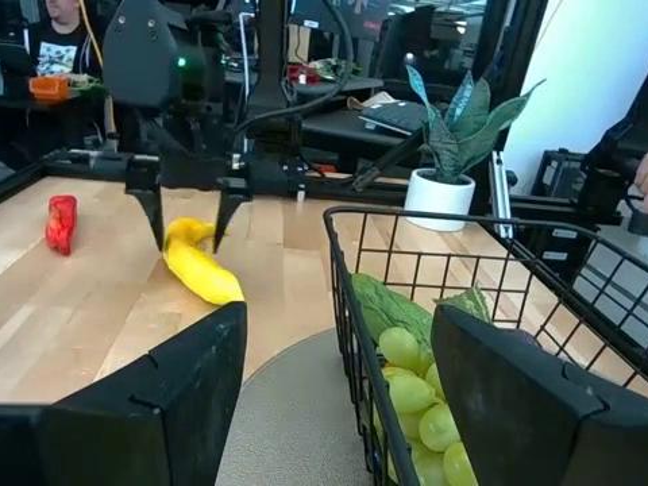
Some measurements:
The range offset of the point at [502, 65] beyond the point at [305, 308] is 27 centimeters.
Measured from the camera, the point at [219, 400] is 8 centimeters away.
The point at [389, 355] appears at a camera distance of 24 centimeters.
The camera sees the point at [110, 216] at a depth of 68 centimeters.
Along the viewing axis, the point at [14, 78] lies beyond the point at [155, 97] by 186 centimeters.
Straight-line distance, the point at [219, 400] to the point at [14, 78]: 280 centimeters.
